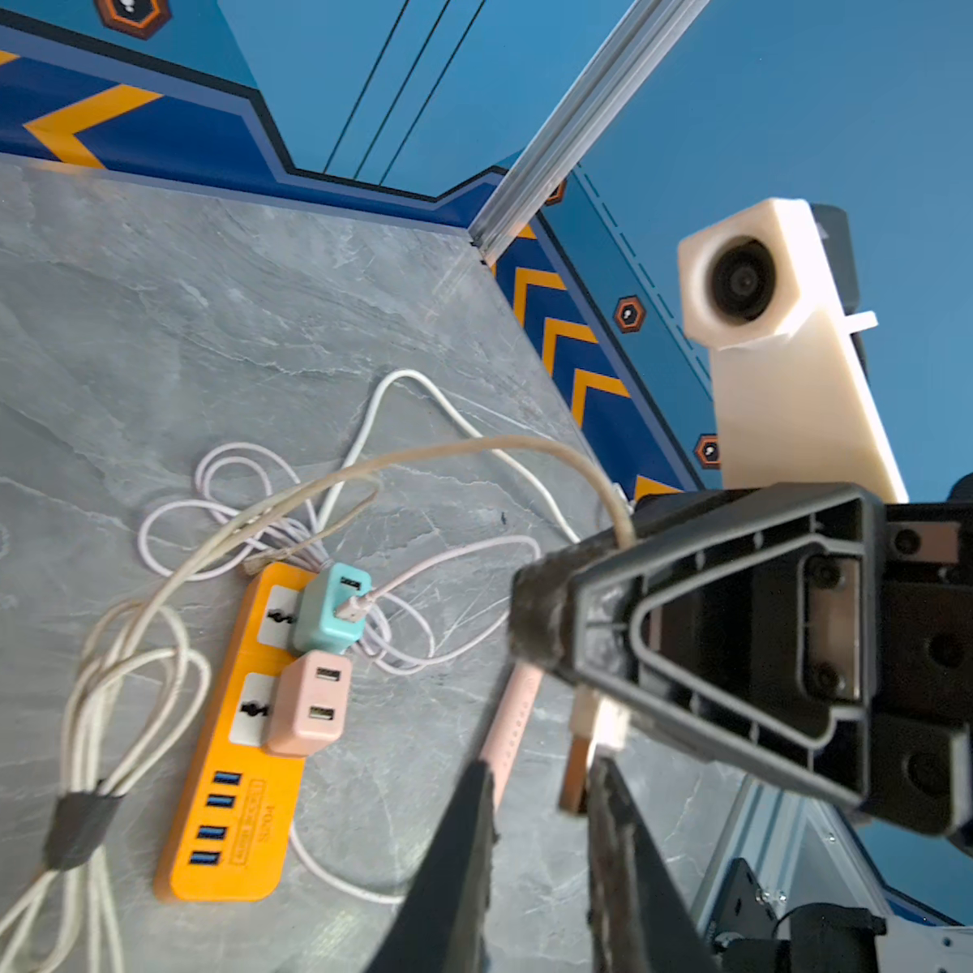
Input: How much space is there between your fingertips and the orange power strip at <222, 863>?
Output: 25.0 centimeters
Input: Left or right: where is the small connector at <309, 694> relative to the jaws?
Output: left
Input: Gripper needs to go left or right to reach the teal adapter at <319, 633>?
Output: left
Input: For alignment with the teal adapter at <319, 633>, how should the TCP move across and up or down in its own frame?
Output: 11.9 centimeters to the left; 11.3 centimeters down
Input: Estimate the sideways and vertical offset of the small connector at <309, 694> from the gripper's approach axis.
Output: 11.5 centimeters to the left; 12.3 centimeters down
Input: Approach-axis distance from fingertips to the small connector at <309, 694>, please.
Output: 13.3 centimeters
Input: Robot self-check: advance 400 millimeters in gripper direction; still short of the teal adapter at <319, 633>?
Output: no
